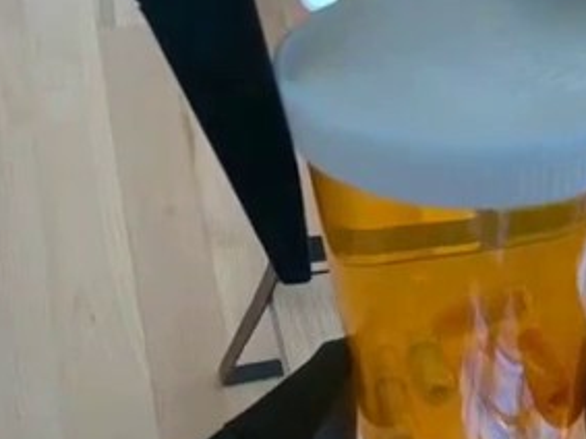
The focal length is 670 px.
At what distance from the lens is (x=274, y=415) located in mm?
78

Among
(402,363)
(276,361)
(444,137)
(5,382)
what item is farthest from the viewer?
(276,361)

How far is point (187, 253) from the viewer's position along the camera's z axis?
1.450 ft

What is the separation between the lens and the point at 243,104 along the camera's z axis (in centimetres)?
7.7

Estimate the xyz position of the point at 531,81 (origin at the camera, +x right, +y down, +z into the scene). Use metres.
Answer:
(0.026, -0.015, 0.070)

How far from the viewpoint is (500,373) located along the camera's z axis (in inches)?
3.22

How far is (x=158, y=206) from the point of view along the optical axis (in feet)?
1.491

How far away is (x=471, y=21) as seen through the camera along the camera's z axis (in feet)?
0.272

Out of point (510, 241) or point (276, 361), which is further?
point (276, 361)

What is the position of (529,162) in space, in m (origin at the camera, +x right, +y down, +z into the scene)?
(0.023, -0.006, 0.062)

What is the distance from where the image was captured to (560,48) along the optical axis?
0.075 meters

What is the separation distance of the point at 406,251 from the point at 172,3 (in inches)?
1.41

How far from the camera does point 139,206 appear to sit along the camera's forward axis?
17.80 inches

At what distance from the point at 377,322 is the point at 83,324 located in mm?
351

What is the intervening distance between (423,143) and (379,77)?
0.014m

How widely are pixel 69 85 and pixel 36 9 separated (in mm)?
67

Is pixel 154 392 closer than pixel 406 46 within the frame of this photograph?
No

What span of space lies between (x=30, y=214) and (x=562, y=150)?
414 millimetres

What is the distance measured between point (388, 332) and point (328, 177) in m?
0.023

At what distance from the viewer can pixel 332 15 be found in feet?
0.296

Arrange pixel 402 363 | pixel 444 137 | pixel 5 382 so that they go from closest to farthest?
pixel 444 137
pixel 402 363
pixel 5 382

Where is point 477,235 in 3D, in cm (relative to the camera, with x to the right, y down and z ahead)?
(2.0, 0.2, 7.0)

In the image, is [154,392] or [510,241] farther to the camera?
[154,392]
